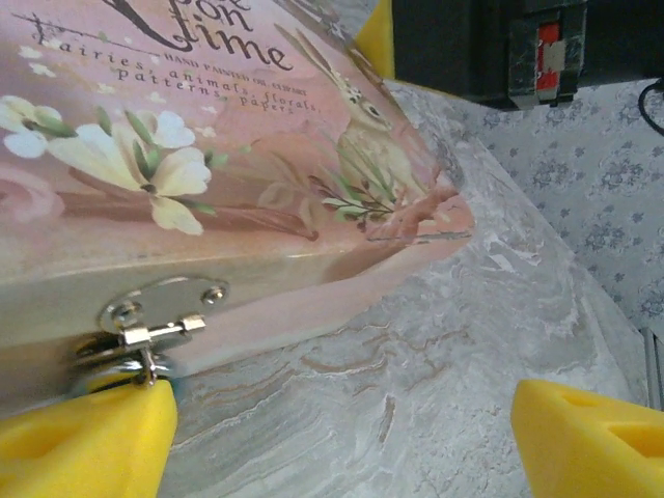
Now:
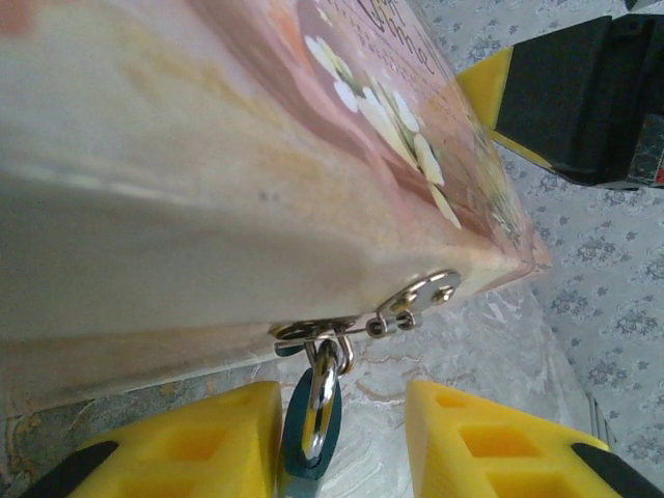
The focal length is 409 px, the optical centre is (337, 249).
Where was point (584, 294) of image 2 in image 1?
[618, 224]
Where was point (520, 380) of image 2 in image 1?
[535, 327]
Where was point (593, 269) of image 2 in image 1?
[623, 196]
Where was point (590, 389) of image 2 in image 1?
[646, 323]
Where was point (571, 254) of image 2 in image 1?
[595, 186]
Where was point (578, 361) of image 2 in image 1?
[626, 296]
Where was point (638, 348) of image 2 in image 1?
out of view
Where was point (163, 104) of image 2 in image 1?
out of view
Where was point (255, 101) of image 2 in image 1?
out of view
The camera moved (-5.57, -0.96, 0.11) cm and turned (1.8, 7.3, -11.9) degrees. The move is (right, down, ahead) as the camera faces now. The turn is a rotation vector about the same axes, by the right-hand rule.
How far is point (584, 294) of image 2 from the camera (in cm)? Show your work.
In image 1: (618, 224)
Lens distortion: small
With the camera's turn undone = (618, 224) rotated by (-1.8, -7.3, 11.9) degrees = (545, 287)
Disparity in x = 545 - 584 = -39 px
Pixels from centre = 545 - 337 = 208 px
Depth = (focal length * move right - pixels from centre * move ahead) / disparity = (409 * (-5.57) - 208 * 0.11) / (-39) = (-2278.13 - 22.88) / (-39) = -2301.01 / (-39) = 59.0 cm
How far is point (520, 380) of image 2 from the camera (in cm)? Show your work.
In image 1: (535, 327)
Lens distortion: small
With the camera's turn undone = (535, 327) rotated by (-1.8, -7.3, 11.9) degrees = (455, 369)
Disparity in x = 455 - 520 = -65 px
Pixels from centre = 455 - 337 = 118 px
Depth = (focal length * move right - pixels from centre * move ahead) / disparity = (409 * (-5.57) - 118 * 0.11) / (-65) = (-2278.13 - 12.98) / (-65) = -2291.11 / (-65) = 35.2 cm
